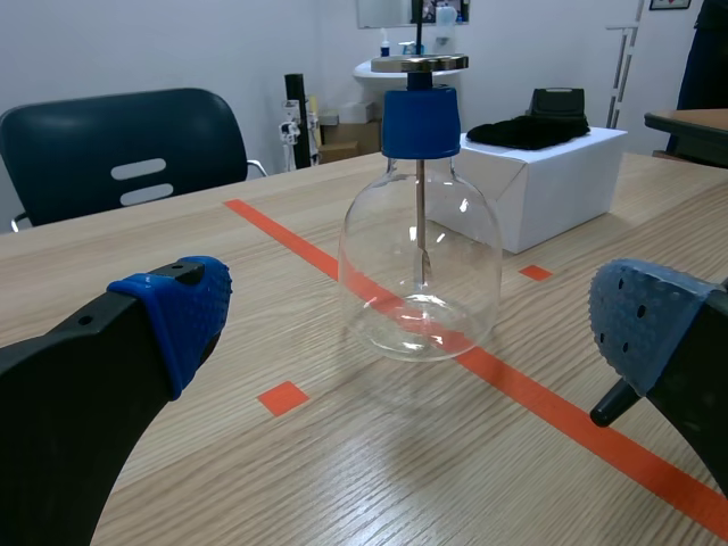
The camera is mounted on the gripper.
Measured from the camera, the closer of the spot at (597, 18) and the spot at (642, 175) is the spot at (642, 175).
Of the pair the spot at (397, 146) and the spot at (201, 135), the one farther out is the spot at (201, 135).
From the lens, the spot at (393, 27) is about 98.1 inches away.
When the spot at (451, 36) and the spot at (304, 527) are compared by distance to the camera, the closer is the spot at (304, 527).
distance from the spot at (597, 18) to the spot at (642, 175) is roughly 89.1 inches
